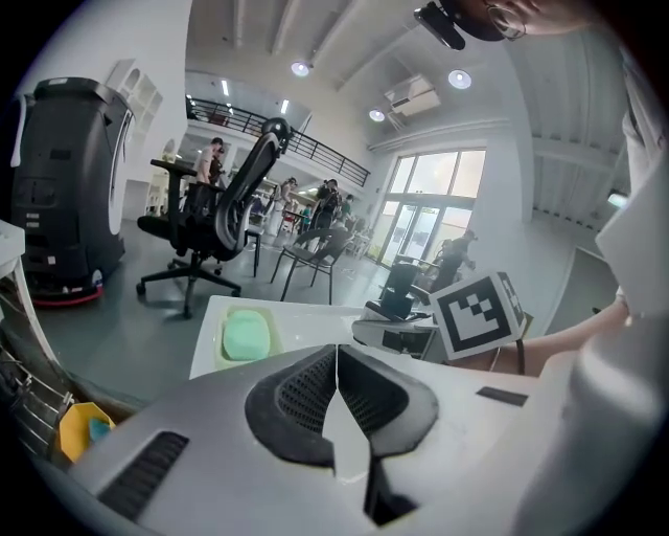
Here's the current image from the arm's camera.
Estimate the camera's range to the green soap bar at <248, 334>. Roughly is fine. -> about 0.2 m
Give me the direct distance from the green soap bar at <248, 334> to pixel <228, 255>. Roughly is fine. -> about 0.8 m
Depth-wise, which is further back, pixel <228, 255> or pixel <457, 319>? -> pixel <228, 255>
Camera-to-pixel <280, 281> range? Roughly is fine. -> about 1.5 m
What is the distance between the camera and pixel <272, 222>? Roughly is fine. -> about 3.7 m
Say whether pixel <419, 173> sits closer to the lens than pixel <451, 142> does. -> no
